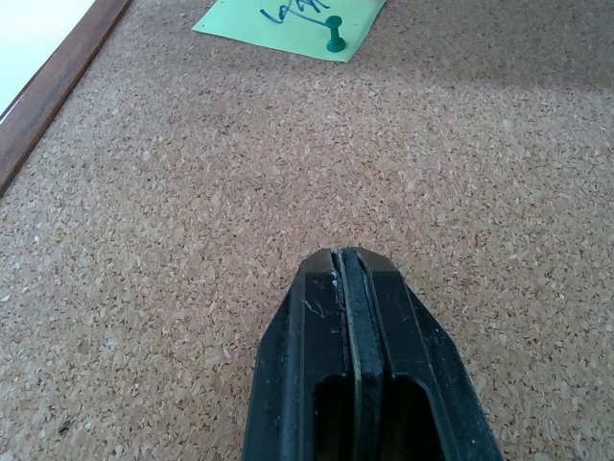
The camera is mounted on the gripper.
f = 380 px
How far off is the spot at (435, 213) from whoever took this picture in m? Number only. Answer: 0.113
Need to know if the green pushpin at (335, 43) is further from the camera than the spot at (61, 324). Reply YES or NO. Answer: YES
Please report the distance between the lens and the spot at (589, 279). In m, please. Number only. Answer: 0.099
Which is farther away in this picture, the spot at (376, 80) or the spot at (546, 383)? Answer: spot at (376, 80)
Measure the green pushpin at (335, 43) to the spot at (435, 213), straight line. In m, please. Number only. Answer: 0.089
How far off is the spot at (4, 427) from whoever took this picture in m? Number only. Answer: 0.091
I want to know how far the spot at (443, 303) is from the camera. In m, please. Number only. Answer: 0.099
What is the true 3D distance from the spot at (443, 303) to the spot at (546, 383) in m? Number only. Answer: 0.029
